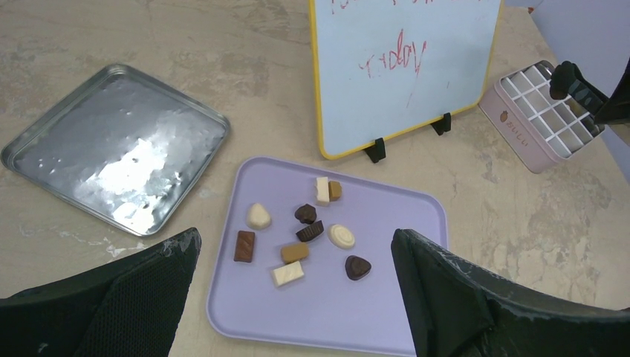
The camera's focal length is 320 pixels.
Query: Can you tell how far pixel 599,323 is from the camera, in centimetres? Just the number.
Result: 4.7
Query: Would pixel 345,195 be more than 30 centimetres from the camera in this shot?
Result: Yes.
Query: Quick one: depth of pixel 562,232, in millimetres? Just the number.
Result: 541
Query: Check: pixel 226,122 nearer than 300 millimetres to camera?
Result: No.
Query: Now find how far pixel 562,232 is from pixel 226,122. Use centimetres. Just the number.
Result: 57.9
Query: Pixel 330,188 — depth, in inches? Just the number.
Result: 16.9
